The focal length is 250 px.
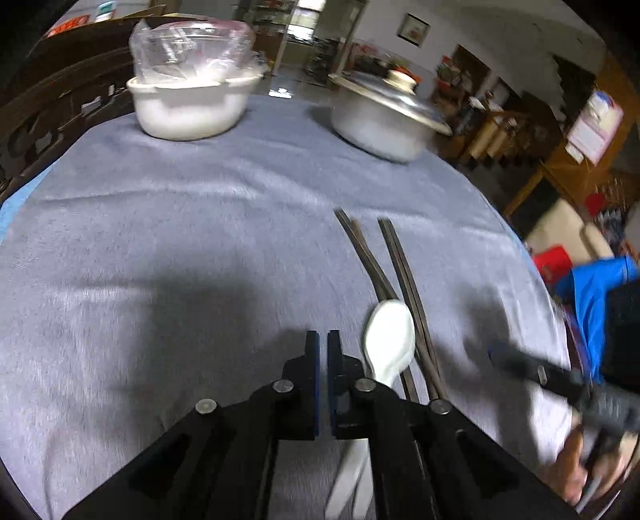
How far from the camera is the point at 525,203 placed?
1.617m

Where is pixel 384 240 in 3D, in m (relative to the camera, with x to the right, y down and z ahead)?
(0.063, -0.033, 0.231)

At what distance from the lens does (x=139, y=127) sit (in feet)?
0.775

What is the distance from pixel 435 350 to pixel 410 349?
37mm

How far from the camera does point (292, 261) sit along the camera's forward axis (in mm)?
183

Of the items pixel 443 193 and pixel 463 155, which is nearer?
pixel 443 193

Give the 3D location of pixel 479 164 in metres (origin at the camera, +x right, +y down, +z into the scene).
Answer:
(2.117, -1.456, 2.494)

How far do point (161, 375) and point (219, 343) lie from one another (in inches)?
1.63

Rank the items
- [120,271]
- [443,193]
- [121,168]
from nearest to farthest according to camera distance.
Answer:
[120,271] < [121,168] < [443,193]

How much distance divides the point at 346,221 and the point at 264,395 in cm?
18.5

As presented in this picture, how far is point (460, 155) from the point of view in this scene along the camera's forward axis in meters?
2.509

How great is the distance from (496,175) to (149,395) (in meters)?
3.398

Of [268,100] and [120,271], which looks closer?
[120,271]

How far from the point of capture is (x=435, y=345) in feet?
0.586

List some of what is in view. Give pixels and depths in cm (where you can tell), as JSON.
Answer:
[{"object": "round table", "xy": [200, 224], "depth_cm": 17.6}, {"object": "white ceramic spoon", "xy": [387, 340], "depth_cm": 15.7}, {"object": "domed metal lid", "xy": [393, 94], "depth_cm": 27.3}, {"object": "crumpled clear plastic bag", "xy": [192, 48]}, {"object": "metal pot", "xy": [379, 124], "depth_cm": 30.4}, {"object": "white bowl", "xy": [188, 106], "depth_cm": 19.5}]

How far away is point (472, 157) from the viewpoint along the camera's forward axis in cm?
245.5

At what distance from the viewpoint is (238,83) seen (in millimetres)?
203

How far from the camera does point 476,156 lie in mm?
2415
